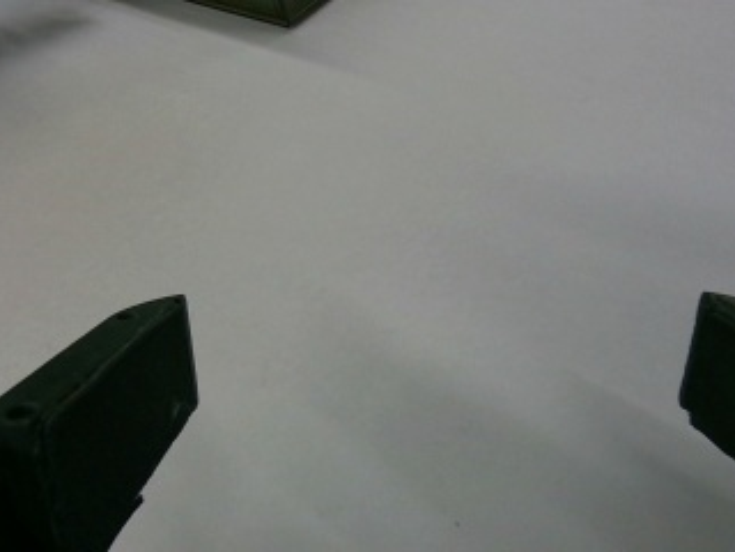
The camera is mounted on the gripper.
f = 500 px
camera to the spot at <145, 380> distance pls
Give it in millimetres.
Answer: Somewhere near 74 mm.
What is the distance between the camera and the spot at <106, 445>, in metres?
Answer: It's about 0.065 m away.
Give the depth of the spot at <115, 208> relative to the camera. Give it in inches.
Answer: The depth is 7.7 in.
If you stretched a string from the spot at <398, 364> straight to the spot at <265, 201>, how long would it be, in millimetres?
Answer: Roughly 82 mm.
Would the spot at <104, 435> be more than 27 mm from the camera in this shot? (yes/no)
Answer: Yes
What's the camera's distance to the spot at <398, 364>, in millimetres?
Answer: Approximately 134 mm.
